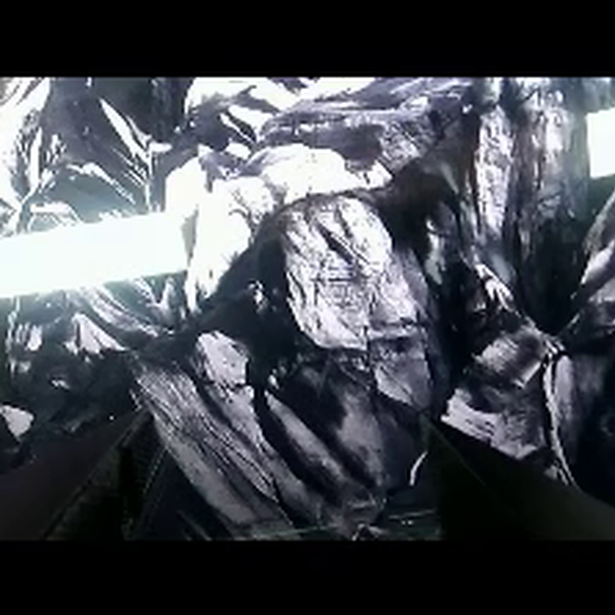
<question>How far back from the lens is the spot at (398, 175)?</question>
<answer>Around 31.4 cm.</answer>
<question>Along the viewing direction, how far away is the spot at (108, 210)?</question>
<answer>Around 32.3 cm.</answer>
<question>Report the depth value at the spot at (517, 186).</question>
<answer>Around 31.6 cm.</answer>
